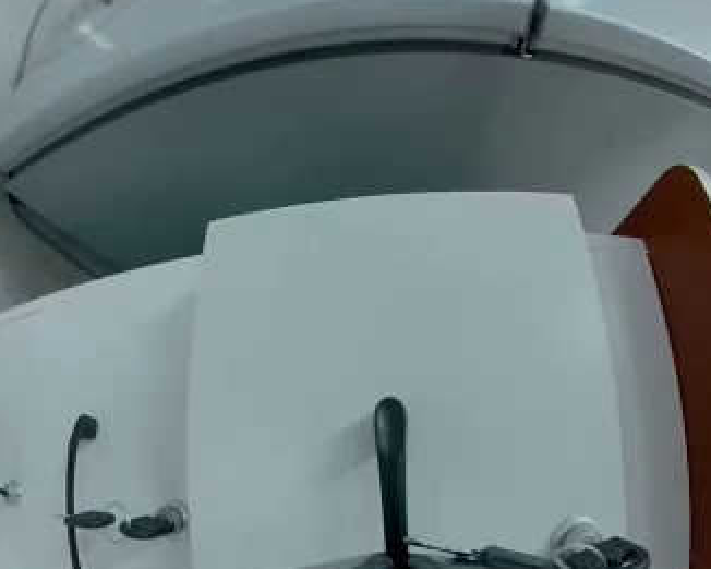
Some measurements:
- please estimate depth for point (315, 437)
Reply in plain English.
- In this image, the depth of point (315, 437) is roughly 4.7 inches.
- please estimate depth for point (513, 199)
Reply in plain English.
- From the lens, point (513, 199) is about 6.0 inches away.
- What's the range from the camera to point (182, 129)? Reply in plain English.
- Point (182, 129) lies at roughly 14.5 inches from the camera.
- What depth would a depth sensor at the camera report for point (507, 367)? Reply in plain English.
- Measured from the camera, point (507, 367) is 4.7 inches away.
